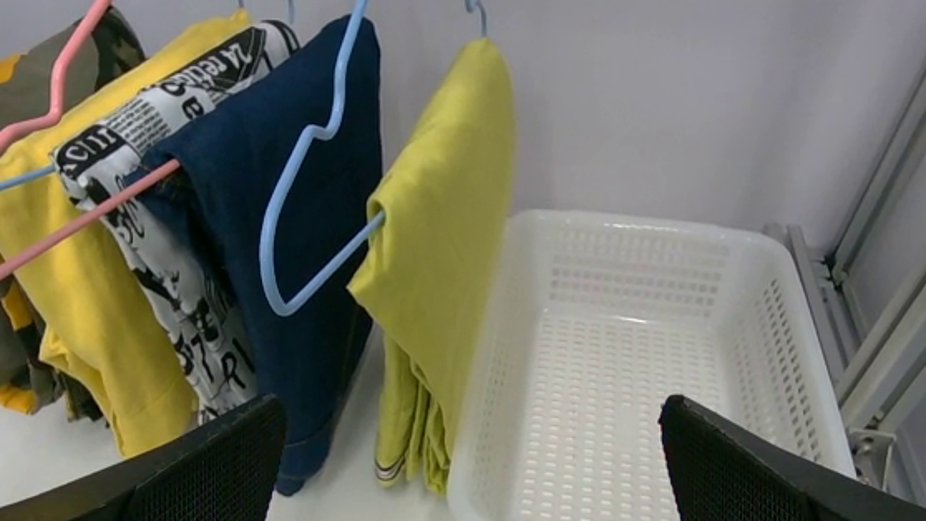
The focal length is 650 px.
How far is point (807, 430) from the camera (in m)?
0.481
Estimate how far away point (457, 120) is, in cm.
36.4
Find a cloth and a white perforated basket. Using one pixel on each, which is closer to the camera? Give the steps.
Cloth: at (422, 282), depth: about 31.0 cm
White perforated basket: at (616, 316), depth: about 67.3 cm
Compare the depths: 31.0 < 67.3
Answer: cloth
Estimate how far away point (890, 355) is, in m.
0.446
